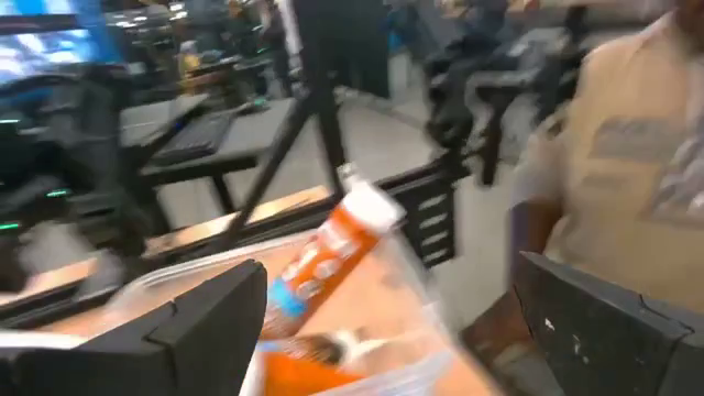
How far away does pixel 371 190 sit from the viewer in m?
0.290

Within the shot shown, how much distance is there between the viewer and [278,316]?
0.296 m

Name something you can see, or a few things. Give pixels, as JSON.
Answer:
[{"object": "light shirt", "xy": [637, 154]}]

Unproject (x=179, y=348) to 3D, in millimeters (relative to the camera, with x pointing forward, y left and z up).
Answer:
(62, 31, -26)

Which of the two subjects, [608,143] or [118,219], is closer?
[608,143]

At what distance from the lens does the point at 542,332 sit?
0.090 m

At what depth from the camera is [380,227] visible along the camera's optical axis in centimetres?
28.5

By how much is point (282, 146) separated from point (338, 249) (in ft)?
1.014

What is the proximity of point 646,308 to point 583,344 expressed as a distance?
0.051ft

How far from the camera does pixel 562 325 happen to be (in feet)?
0.271

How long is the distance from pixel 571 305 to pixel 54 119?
594 millimetres

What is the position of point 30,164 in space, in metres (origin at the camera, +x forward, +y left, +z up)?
(0.376, 0.347, 0.040)

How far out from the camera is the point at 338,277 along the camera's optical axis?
29.8 centimetres

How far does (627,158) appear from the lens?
38.8cm

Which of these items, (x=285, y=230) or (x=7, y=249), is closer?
(x=7, y=249)

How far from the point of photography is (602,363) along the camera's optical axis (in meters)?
0.071

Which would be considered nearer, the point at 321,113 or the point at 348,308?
the point at 348,308

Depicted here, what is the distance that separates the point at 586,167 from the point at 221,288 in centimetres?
46.6
